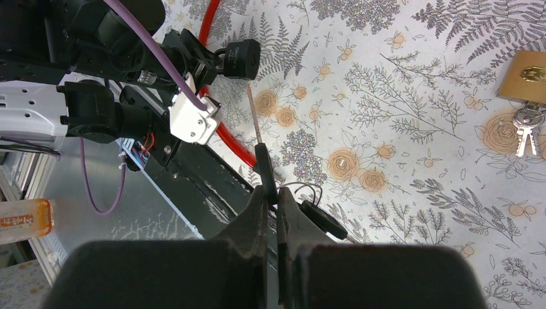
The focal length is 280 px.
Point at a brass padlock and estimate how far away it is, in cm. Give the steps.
Pixel: (522, 88)
Opposite edges: (521, 101), (525, 51)
Span in pixels = sqrt((525 - 521)^2 + (101 - 51)^2) = 50 px
Real span: about 4.9 cm
Depth = focal length * real span / span in pixels = 280 * 4.9 / 50 = 27.4 cm
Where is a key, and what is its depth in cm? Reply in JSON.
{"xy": [528, 120], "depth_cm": 26.8}
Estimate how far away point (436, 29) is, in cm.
30.9
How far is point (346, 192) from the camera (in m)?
0.354
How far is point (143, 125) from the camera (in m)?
0.507
